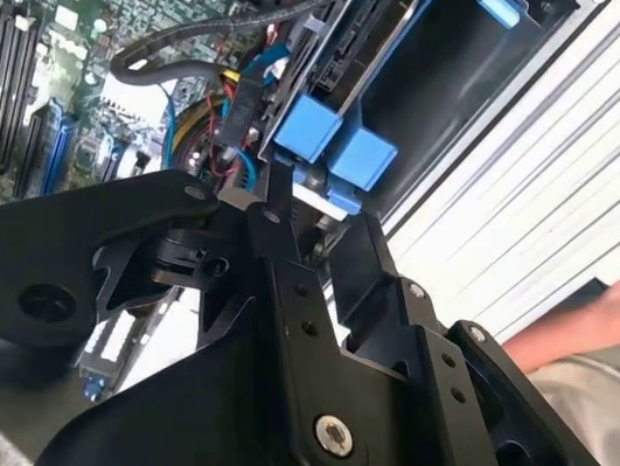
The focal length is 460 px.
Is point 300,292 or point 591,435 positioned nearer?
point 300,292

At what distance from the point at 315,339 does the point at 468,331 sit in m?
0.05

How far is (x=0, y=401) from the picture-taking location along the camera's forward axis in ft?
0.20

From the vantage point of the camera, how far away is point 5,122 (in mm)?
363

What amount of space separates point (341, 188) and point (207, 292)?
0.12 meters

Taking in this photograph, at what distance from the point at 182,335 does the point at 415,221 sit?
0.23 meters

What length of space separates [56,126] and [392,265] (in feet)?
1.08

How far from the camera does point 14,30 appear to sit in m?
0.32

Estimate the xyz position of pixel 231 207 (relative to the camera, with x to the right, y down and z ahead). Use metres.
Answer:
(-0.020, -0.007, 0.120)

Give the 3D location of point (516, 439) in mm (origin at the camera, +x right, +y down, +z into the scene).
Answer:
(44, 44, 100)

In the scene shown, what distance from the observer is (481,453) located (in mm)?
75

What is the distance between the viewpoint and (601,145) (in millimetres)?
361

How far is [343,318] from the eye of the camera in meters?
0.14

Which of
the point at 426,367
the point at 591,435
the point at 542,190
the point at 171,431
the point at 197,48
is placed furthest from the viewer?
the point at 591,435

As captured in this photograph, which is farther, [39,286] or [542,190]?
[542,190]

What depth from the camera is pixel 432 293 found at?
18.56 inches

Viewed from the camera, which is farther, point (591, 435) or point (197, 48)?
point (591, 435)

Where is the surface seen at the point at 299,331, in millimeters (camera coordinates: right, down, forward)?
(-2, 17, 80)

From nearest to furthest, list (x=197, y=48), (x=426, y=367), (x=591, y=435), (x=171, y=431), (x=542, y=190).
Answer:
1. (x=171, y=431)
2. (x=426, y=367)
3. (x=197, y=48)
4. (x=542, y=190)
5. (x=591, y=435)

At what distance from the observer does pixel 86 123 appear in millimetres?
359

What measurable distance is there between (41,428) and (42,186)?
38.8 centimetres

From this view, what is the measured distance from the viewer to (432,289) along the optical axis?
467 mm

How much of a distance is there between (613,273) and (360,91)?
0.53 meters
